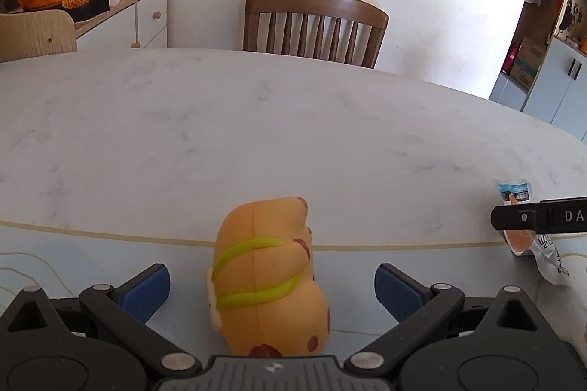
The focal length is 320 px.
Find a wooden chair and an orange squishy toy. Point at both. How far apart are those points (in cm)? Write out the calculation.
Wooden chair: pixel (318, 1), depth ~ 83.2 cm
Orange squishy toy: pixel (268, 281), depth ~ 11.7 cm
Offset across the image ~ 60.8 cm
Depth offset = 83.2 - 11.7 = 71.5 cm
Straight-line distance = sqrt(offset across the image**2 + depth offset**2) = sqrt(60.8**2 + 71.5**2) = 93.9 cm
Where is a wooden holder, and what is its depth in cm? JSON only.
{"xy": [32, 30], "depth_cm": 34.4}
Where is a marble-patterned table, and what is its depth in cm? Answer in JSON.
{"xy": [233, 127], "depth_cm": 26.8}
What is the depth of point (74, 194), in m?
0.190
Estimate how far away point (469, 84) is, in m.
1.093
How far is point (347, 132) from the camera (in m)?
0.285
